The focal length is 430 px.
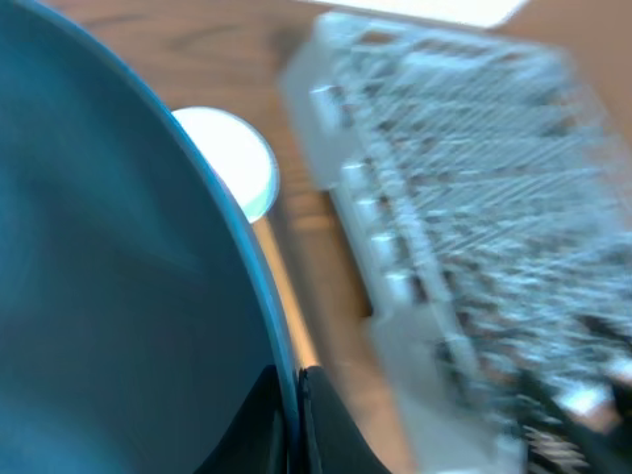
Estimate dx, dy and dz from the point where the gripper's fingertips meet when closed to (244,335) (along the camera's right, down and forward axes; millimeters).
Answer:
(-12, -8, 16)

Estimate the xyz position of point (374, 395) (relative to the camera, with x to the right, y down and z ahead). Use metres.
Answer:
(0.056, 0.155, 0.421)

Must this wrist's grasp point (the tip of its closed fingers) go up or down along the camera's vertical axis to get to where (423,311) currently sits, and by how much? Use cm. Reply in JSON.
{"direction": "down", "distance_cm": 3.3}

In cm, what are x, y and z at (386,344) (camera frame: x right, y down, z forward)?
(6.8, 10.6, 42.6)

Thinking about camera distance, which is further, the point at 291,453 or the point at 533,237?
the point at 533,237

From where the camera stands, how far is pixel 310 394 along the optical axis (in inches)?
3.08

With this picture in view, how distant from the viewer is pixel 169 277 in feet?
0.393

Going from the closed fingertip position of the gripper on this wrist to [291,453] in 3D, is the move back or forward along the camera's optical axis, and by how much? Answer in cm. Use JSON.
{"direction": "back", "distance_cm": 2.2}

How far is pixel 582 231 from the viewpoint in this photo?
24.86 inches

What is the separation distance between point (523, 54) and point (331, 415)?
2.487 feet

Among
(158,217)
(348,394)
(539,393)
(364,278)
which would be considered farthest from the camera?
(364,278)

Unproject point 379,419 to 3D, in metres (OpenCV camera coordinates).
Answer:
(0.061, 0.175, 0.414)

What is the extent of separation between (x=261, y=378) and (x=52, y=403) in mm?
97

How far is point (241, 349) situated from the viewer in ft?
0.365

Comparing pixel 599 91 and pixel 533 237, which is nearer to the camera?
pixel 533 237

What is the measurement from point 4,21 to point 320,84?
37.7 centimetres

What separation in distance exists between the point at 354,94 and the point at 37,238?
0.350 m

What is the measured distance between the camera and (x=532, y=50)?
27.33 inches

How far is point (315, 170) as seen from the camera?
48.4 centimetres

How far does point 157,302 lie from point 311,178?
378mm

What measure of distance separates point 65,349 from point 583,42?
3.085 ft

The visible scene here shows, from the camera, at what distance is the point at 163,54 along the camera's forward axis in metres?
0.453

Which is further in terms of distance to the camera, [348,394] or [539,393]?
[348,394]

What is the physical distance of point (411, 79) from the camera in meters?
0.569

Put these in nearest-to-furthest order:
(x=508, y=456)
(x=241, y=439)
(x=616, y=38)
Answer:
(x=241, y=439), (x=508, y=456), (x=616, y=38)

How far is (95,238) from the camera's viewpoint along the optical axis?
0.413ft

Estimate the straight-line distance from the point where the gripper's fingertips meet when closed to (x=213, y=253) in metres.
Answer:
0.039
